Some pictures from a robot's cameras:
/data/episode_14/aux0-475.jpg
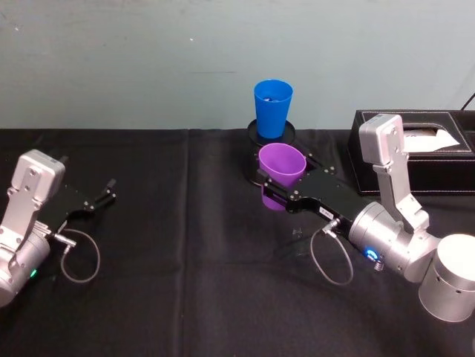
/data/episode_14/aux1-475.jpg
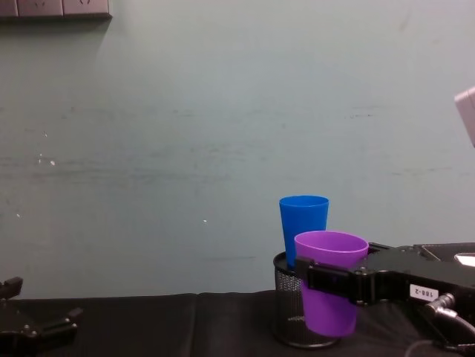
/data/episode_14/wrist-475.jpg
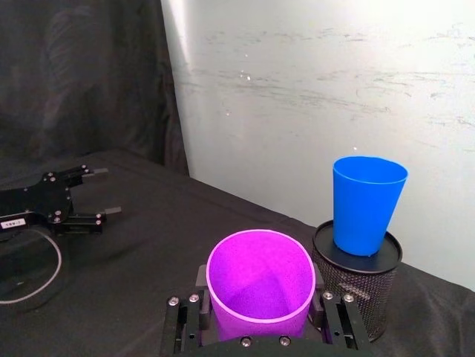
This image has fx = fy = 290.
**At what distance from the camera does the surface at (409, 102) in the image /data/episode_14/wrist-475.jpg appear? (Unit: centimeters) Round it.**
59 cm

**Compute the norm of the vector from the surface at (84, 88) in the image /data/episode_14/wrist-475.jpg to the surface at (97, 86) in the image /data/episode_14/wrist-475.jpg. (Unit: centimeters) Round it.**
3 cm

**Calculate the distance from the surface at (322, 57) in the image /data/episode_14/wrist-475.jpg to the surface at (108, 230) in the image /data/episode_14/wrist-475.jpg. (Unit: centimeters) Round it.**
59 cm

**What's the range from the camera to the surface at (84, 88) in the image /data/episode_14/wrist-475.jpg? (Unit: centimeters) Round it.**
77 cm

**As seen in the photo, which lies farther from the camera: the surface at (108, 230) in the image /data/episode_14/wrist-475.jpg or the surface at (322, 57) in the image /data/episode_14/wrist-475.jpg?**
The surface at (322, 57) in the image /data/episode_14/wrist-475.jpg

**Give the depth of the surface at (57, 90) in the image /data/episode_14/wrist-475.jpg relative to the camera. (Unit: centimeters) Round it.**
74 cm

